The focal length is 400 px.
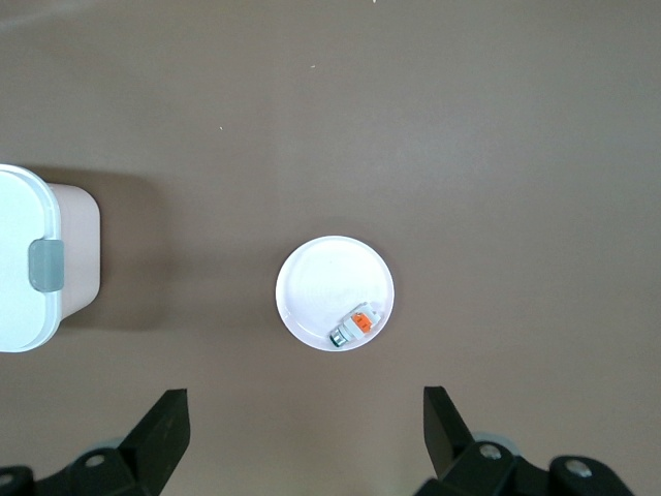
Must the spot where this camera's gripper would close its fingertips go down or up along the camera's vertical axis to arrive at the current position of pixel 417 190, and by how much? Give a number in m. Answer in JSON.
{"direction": "up", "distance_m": 0.151}

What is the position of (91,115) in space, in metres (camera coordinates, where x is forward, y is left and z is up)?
(0.617, 0.376, 0.209)

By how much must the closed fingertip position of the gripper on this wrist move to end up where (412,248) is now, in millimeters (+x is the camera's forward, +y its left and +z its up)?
(464, -136, 61)

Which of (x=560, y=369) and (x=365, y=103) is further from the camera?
(x=560, y=369)

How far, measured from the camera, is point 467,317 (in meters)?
0.639

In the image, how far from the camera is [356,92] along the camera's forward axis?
1.969 ft

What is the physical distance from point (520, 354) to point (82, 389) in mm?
736

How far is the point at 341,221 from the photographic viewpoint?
626mm

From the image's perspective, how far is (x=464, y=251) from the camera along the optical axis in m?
0.626

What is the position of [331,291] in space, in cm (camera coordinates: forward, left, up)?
(63.8, 0.2, -6.7)

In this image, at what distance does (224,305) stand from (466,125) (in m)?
0.471

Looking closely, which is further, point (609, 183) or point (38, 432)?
point (38, 432)

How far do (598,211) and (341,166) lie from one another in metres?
0.403

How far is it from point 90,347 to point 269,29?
0.589m

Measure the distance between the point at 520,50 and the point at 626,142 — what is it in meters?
0.213

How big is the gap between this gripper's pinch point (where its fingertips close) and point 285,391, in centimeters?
53.6

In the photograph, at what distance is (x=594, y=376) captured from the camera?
0.645 m

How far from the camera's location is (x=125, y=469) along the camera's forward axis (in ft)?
0.329

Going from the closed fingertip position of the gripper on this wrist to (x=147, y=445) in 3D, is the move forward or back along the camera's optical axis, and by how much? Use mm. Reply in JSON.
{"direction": "back", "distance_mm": 48}

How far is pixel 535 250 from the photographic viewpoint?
0.622 metres

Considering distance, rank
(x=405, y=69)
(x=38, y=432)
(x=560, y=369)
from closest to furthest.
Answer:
(x=405, y=69), (x=560, y=369), (x=38, y=432)

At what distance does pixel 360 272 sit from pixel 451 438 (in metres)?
0.518

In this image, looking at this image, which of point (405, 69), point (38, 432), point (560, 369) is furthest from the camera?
point (38, 432)

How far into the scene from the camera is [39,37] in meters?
0.604

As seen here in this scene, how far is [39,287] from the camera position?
479 millimetres

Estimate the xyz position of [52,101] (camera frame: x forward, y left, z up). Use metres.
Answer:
(0.616, 0.437, 0.230)

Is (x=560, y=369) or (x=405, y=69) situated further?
(x=560, y=369)
